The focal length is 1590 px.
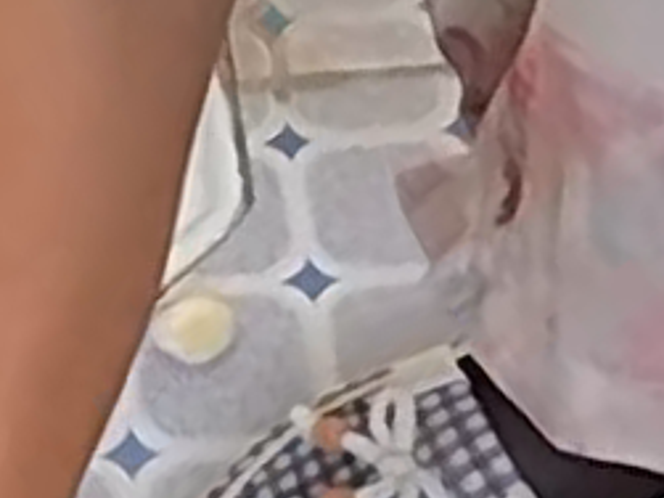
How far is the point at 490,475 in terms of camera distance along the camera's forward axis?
510mm

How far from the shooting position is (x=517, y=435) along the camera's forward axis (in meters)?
0.52

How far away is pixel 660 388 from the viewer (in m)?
0.24

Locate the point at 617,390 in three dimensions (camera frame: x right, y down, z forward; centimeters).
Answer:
(4.2, 2.1, 24.5)

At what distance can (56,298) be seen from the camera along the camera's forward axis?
1.144 ft

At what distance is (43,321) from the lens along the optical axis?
1.139ft

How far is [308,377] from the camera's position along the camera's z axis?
0.61 m

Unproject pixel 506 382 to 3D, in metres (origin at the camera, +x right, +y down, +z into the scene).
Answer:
(0.027, 0.021, 0.260)

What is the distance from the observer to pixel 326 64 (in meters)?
0.74

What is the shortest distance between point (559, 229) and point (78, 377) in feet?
0.50

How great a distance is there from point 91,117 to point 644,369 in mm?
150

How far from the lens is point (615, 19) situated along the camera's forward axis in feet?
0.72

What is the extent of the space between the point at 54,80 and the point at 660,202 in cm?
15.5

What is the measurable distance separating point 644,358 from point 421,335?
1.260ft

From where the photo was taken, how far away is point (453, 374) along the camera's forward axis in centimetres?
54.1

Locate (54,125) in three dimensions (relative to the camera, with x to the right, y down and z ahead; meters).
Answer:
(-0.060, -0.027, 0.341)
